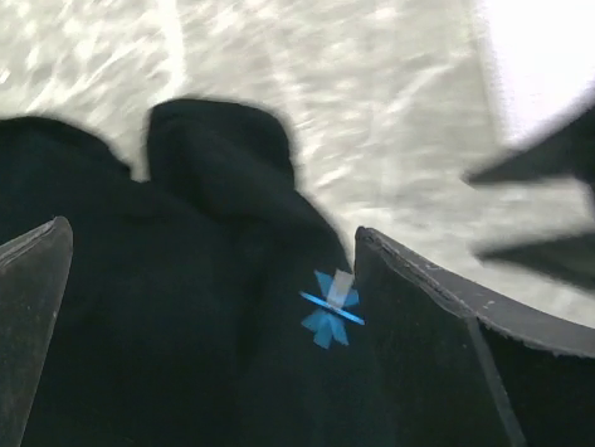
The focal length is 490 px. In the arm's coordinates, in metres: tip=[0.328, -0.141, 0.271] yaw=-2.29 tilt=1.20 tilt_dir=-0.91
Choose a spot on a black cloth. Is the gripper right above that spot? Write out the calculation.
Black cloth: at (186, 369)
Spot straight below the gripper: (83, 279)
Offset right in the picture ≈ 0.068 m
Offset up in the picture ≈ -0.060 m
Picture right, in the arm's axes = (cos(yaw), sin(yaw)) = (cos(-2.29), sin(-2.29)) = (-0.659, -0.752)
Picture up, in the arm's axes = (-sin(yaw), cos(yaw)) = (0.752, -0.659)
Move = offset right × picture right + offset up × picture up = 0.068 × (-0.659, -0.752) + (-0.060) × (0.752, -0.659) = (-0.090, -0.012) m
New position = tip + move = (0.328, -0.141) + (-0.090, -0.012) = (0.238, -0.153) m
Length of the move = √((-0.090)² + (-0.012)²) = 0.091 m
Lined up (within 0.02 m)? 0.091 ≥ 0.02, so no
